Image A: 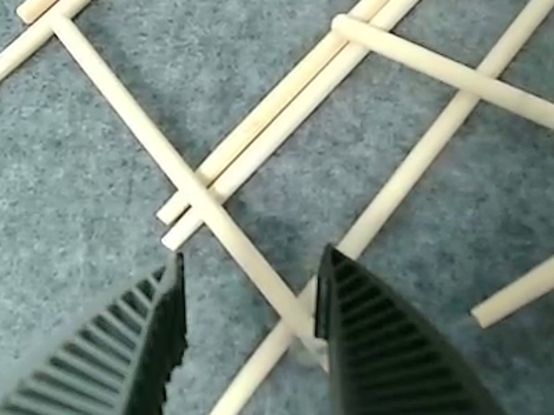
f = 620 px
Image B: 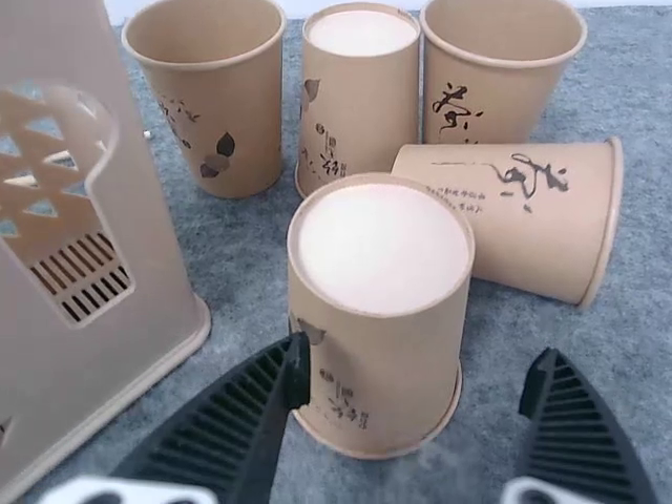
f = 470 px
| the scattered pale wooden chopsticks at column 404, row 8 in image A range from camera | 16.7 cm |
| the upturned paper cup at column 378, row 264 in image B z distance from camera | 13.6 cm |
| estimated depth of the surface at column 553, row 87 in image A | 16.2 cm |
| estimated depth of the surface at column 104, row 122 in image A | 17.0 cm |
